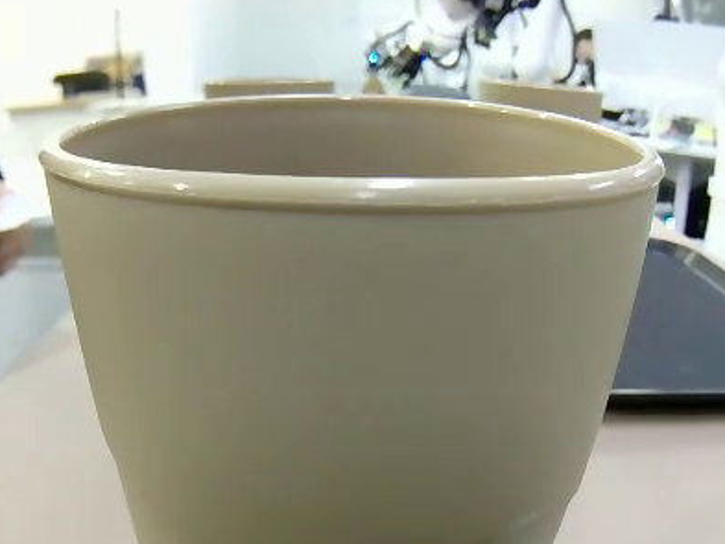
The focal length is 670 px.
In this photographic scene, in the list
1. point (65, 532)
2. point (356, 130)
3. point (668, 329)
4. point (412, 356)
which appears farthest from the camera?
point (668, 329)

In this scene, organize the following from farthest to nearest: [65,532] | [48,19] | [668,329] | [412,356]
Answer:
[48,19] → [668,329] → [65,532] → [412,356]

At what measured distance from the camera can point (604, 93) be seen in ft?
7.76

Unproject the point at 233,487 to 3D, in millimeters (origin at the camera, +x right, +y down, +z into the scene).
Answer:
(-14, 23, 68)

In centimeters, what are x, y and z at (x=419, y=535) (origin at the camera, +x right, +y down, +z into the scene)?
(0.7, 2.9, 7.1)

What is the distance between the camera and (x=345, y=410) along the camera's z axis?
0.06 meters

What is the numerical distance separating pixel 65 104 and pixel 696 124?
11.521 ft

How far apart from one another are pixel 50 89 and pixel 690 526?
497.4cm

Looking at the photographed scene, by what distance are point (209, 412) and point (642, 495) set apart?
26.3 cm

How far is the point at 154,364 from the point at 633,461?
288 millimetres

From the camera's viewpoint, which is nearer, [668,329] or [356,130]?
[356,130]

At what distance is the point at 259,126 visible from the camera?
0.375 feet

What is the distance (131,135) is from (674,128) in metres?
2.52

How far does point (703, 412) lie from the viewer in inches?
13.52

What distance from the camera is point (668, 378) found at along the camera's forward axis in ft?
1.23

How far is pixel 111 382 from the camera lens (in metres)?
0.07

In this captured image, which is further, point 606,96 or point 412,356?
point 606,96

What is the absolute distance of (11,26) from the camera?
13.702ft

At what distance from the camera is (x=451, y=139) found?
0.12 m

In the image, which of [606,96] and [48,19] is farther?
[48,19]

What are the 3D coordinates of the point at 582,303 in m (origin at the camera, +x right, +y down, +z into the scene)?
(0.022, 0.003, 0.066)

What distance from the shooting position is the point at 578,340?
0.225ft

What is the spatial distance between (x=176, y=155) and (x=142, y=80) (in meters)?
4.32
